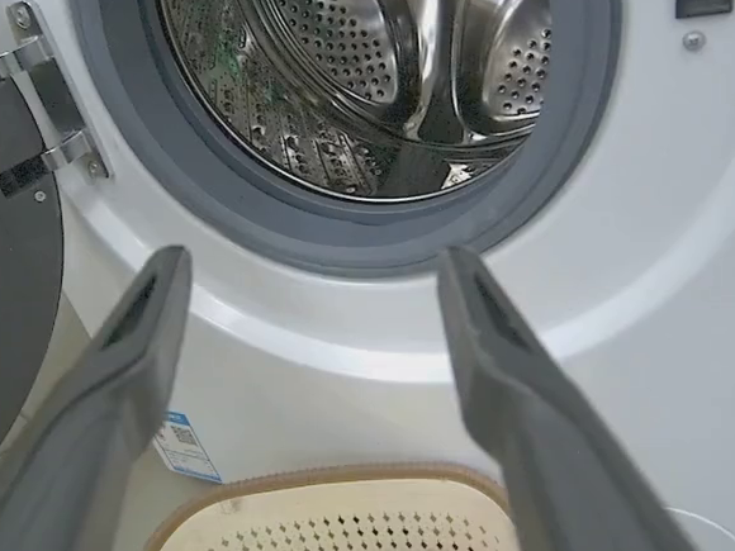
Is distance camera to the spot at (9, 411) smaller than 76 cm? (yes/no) yes
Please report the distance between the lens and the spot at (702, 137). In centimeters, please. Maybe 31.3 cm.
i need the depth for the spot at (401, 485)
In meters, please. Depth: 0.514 m.
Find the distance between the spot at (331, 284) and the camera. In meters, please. Close to 0.465 m.
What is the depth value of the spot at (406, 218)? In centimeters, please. Somewhere near 43.3 cm.
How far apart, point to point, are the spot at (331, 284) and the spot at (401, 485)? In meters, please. About 0.176 m.
